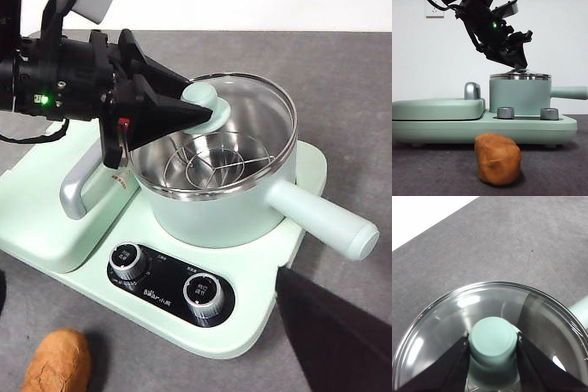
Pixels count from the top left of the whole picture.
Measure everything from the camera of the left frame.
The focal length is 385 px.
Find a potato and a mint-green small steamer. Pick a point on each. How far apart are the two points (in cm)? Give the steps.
Potato: pixel (57, 363), depth: about 35.9 cm
Mint-green small steamer: pixel (219, 216), depth: about 33.8 cm
Difference across the image: about 20.1 cm
Depth difference = 35.9 - 33.8 = 2.1 cm
Straight-line distance = sqrt(difference across the image^2 + depth difference^2) = sqrt(20.1^2 + 2.1^2) = 20.2 cm
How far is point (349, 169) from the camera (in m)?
0.460
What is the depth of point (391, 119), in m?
0.490
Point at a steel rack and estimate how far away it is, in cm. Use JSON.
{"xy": [210, 167], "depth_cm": 40.0}
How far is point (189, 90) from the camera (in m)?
0.340
